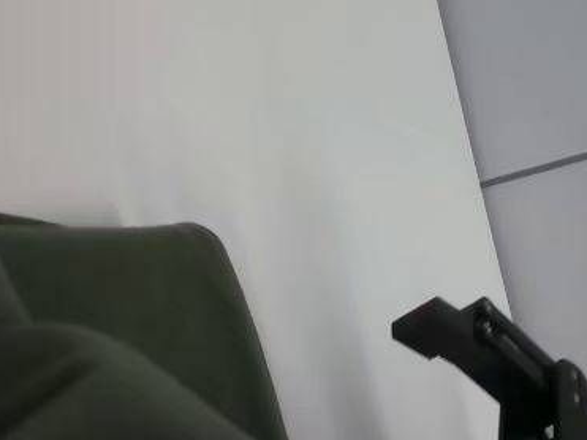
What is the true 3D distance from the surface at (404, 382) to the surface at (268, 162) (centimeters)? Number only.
15.0
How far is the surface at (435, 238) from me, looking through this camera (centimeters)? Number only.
60.1
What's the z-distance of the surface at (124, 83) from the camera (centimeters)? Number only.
33.8
